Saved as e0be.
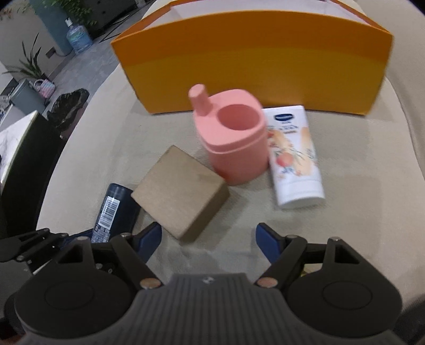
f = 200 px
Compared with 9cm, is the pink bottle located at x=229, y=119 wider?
No
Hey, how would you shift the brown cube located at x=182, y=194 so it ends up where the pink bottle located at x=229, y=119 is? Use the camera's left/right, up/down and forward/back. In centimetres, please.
Right 3.5cm, up 5.6cm and back 0.2cm
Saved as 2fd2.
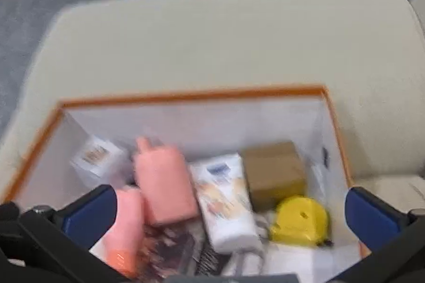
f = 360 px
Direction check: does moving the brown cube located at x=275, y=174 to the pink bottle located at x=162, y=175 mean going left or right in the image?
Left
